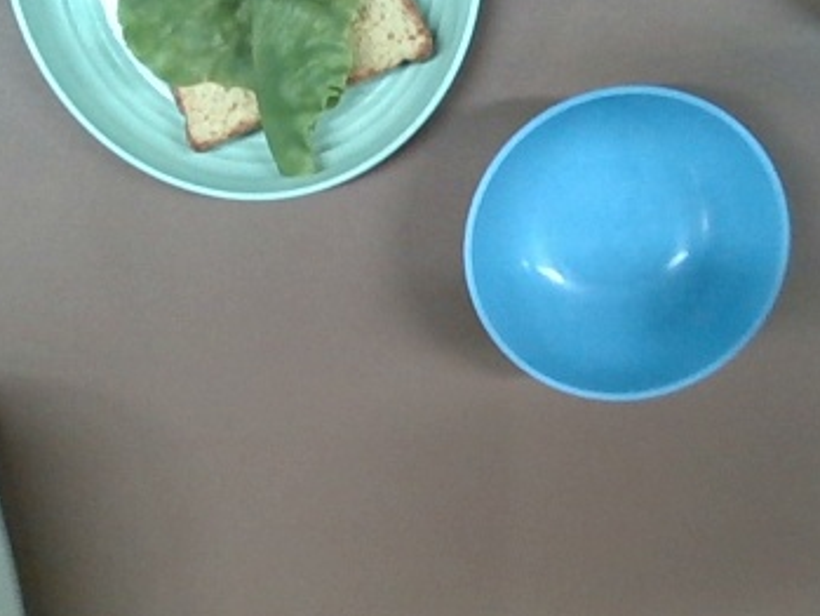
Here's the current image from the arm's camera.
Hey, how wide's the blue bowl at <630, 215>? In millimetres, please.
135 millimeters.
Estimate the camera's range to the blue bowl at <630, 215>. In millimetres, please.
428 millimeters.
